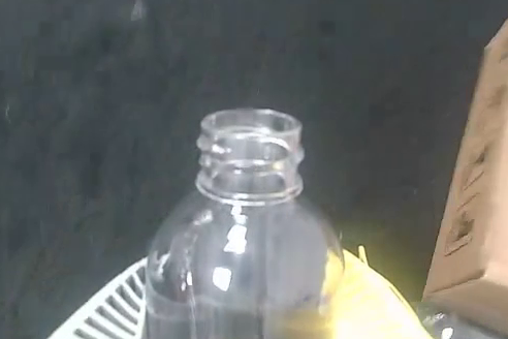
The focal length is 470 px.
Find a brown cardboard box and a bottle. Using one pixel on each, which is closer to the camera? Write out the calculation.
Brown cardboard box: at (506, 270), depth: about 16.1 cm
Bottle: at (245, 270), depth: about 9.3 cm
Depths: 9.3 < 16.1
Closer to the camera: bottle
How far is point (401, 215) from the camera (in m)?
0.224
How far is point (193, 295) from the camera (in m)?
0.093
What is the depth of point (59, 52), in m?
0.258
